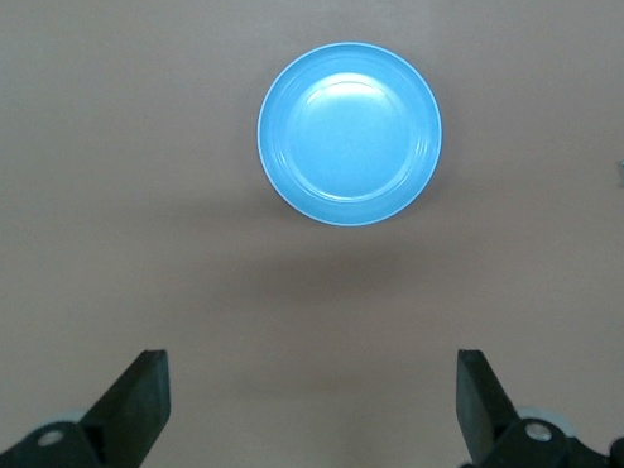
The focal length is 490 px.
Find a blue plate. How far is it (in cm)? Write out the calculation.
Position in the image: (350, 124)
Edge pixels: (284, 199), (413, 70)
Span in the image = √((413 − 284)² + (199 − 70)²) = 182 px
Actual span ≈ 19.5 cm
Depth = focal length × actual span / span in the image = 490 × 19.5 / 182 = 52.5 cm
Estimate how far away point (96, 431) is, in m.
0.11
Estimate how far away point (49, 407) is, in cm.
58.8
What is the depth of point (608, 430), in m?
0.61
